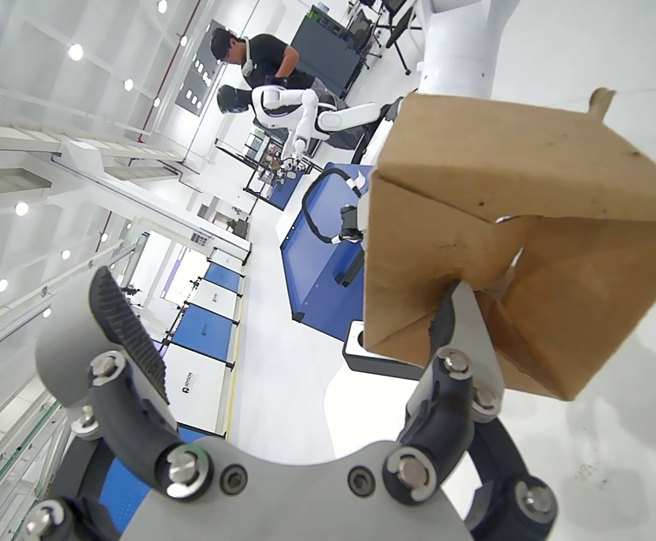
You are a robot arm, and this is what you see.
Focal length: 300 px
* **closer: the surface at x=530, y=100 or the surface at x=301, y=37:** surface at x=530, y=100
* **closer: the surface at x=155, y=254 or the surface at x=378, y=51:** surface at x=378, y=51
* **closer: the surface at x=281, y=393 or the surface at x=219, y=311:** surface at x=281, y=393
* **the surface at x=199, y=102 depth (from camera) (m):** 7.75
